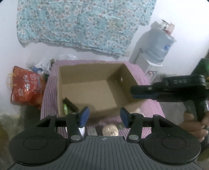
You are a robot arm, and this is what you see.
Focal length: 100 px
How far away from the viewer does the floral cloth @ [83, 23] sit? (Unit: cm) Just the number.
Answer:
72.6
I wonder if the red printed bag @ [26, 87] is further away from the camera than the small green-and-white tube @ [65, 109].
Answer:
Yes
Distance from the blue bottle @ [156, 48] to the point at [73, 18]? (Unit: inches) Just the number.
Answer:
34.4
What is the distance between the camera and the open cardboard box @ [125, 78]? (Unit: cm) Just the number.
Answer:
44.9
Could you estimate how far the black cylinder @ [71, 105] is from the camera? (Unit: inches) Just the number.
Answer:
13.7
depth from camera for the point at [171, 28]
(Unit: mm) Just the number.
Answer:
749
